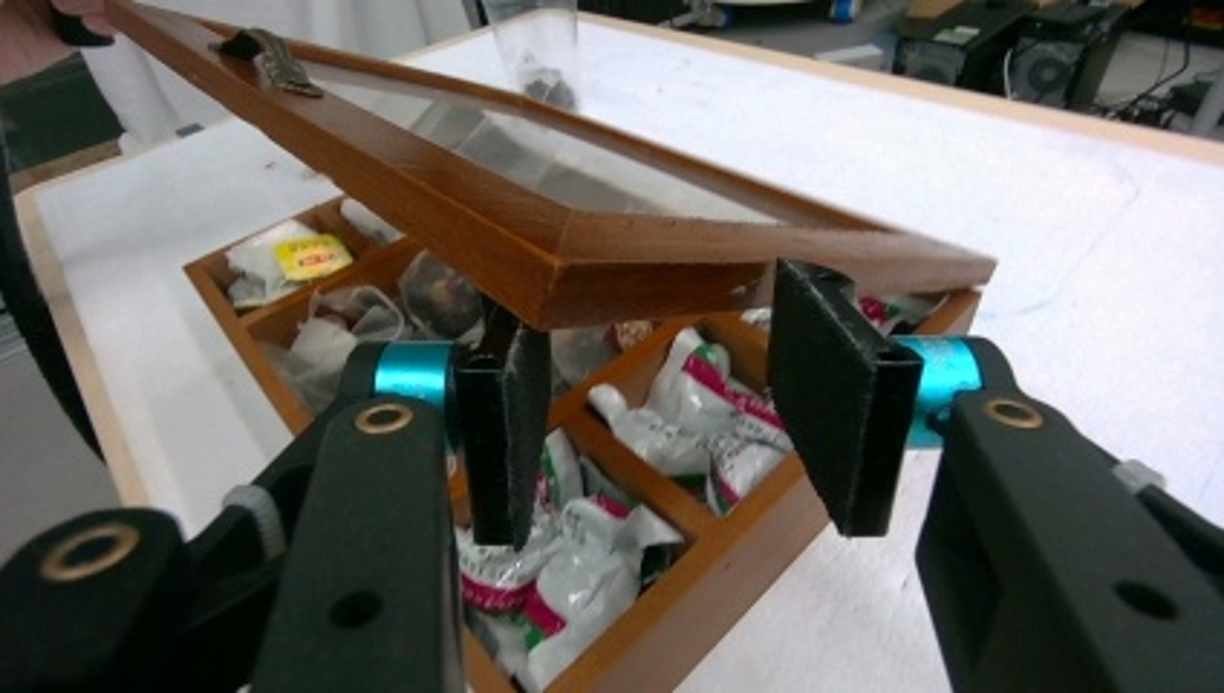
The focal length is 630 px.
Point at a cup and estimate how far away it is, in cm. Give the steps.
Location: (541, 56)
Opposite edges: (500, 54), (575, 54)
Apparent span = 575 - 500 = 75 px
Real span ≈ 5.1 cm
Distance = focal length · real span / apparent span = 630 · 5.1 / 75 = 42.8 cm
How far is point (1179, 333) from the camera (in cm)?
25.7
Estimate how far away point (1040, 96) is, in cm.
145.2
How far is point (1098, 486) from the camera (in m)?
0.061
